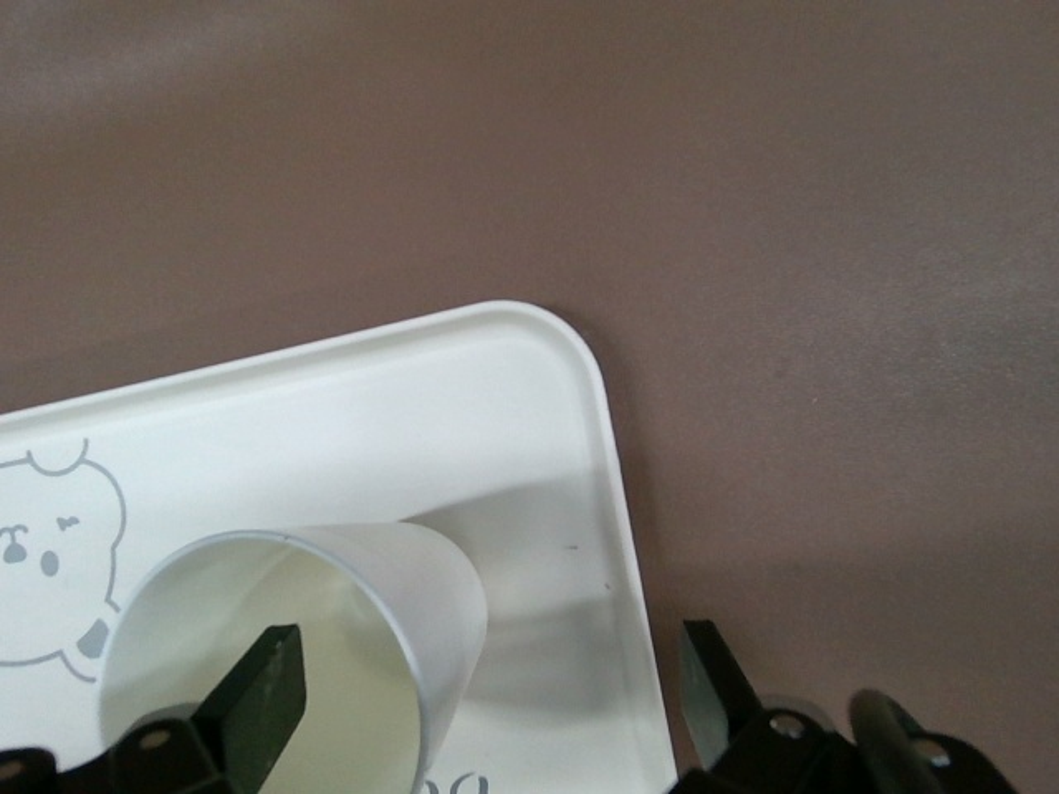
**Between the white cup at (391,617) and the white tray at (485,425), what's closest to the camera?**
white cup

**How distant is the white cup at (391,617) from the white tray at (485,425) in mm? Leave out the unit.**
86

